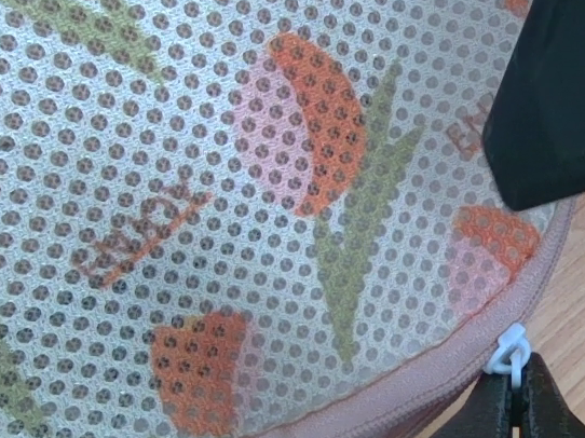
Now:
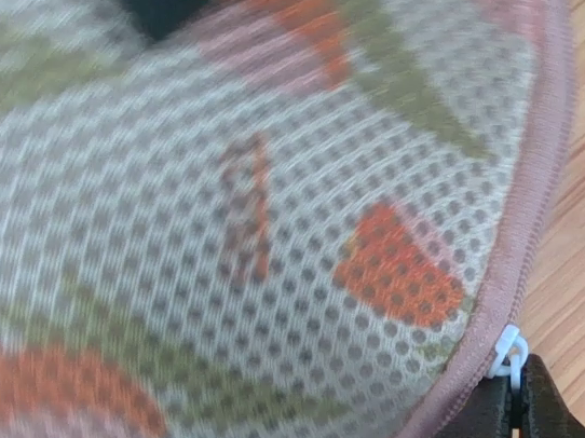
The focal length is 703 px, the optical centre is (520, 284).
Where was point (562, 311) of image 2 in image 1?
[572, 308]
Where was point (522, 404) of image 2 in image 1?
on the gripper
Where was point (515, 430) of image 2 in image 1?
on the gripper
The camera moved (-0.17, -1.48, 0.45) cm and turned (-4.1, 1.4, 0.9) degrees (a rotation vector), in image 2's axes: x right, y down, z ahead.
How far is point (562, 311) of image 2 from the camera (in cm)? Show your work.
Match in image 1: (572, 308)
Lens distortion: small
With the camera's turn undone = (572, 308) rotated by (4.1, -1.4, -0.9) degrees = (555, 257)
Parallax in y = 257 − 311 = -54 px
Pixels from centre = 257 − 284 = -27 px
Depth = (focal length × move down − pixels from centre × move ahead) ÷ parallax = (703 × (-1.48) − (-27) × 0.45) ÷ (-54) = (-1040.44 − (-12.15)) ÷ (-54) = -1028.29 ÷ (-54) = 19.0 cm
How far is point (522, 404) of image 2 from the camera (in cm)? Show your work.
Match in image 1: it moves with the camera, so can't triangulate
Estimated depth ≈ 11.7 cm
